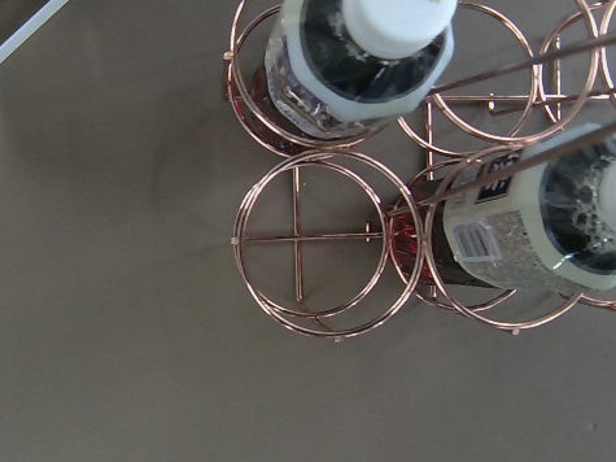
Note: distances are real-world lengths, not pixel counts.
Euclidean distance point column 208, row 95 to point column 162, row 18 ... 0.055 m
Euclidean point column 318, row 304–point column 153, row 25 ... 0.206 m
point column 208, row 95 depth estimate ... 0.381 m
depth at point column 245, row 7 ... 0.380 m
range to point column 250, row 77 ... 0.384 m
